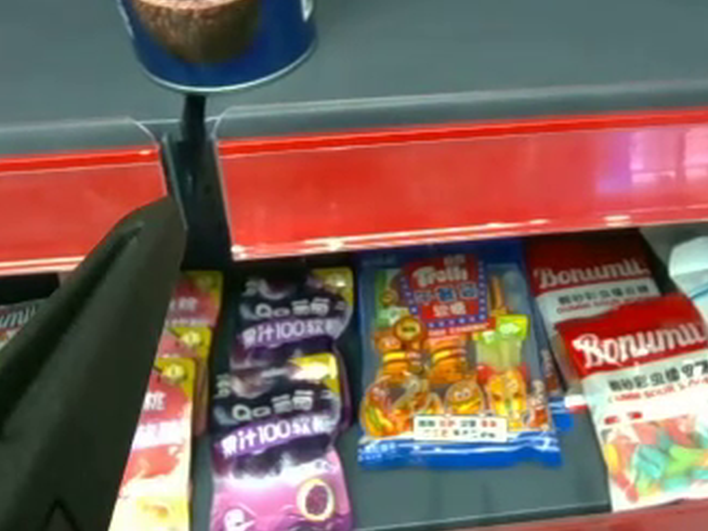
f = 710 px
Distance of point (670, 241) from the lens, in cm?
It's roughly 66.1 centimetres from the lens.

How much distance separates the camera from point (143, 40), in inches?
The depth is 9.5 inches.

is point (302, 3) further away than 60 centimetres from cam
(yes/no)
no

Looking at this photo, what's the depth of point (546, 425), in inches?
About 22.5 inches from the camera.

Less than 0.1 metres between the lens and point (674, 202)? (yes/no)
no

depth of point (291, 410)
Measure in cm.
The depth is 60.8 centimetres.

